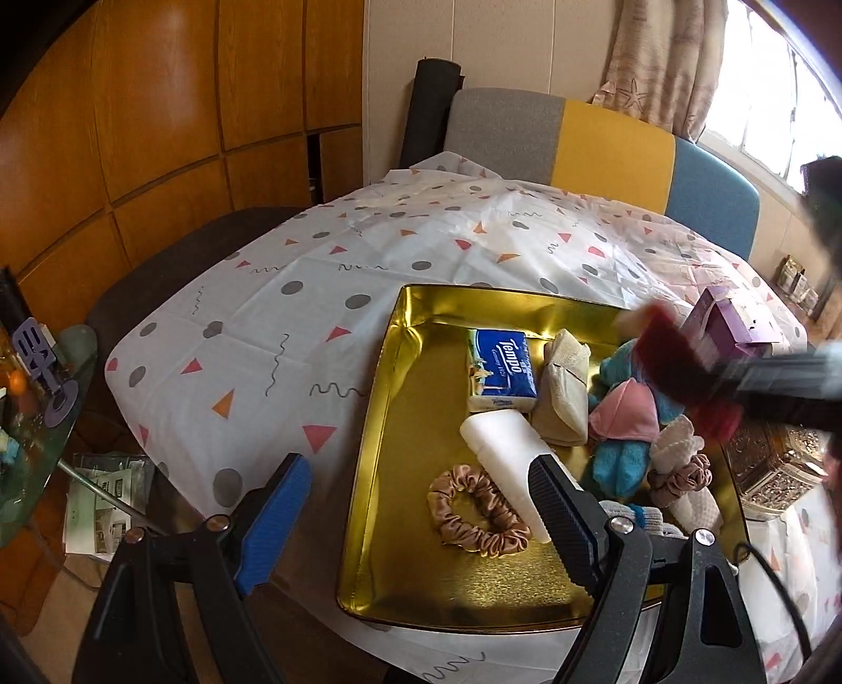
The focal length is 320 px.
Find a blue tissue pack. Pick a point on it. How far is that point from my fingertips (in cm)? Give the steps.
Where the fingertips would meet: pixel (417, 451), depth: about 13.1 cm
Blue tissue pack: pixel (499, 375), depth: about 24.6 cm
Forward = object depth - fingertip depth = 24.6 - 13.1 = 11.5 cm
Right of the fingertips: about 6.3 cm
Down from the fingertips: about -2.8 cm
Straight-line distance = sqrt(forward^2 + right^2 + down^2) = sqrt(11.5^2 + 6.3^2 + (-2.8)^2) = 13.4 cm
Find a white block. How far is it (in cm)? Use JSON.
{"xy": [504, 452], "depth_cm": 19.4}
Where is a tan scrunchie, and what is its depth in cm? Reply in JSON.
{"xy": [473, 515], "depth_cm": 19.8}
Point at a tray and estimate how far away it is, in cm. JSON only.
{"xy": [379, 473], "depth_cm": 21.9}
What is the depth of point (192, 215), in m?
0.673
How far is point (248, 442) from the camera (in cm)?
23.3
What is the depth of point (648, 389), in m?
0.219
